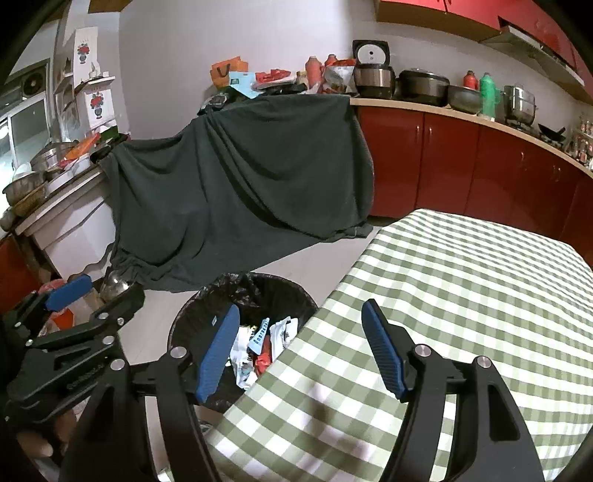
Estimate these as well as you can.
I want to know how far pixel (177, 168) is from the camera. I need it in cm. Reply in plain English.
I'd say 125.5 cm.
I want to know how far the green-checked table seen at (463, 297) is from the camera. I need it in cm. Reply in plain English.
I'd say 20.7 cm.
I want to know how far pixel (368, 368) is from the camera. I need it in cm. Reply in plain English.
I'd say 16.4 cm.
